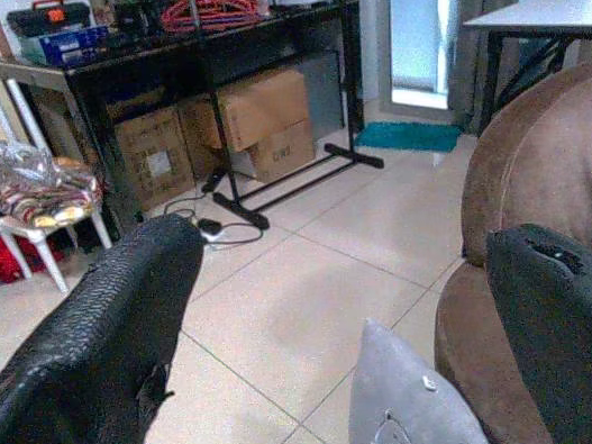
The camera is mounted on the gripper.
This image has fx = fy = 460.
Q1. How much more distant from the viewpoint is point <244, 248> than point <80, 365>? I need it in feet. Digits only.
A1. 5.1

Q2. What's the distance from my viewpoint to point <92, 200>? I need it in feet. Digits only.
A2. 4.8

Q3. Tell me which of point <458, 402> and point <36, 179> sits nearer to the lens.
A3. point <458, 402>

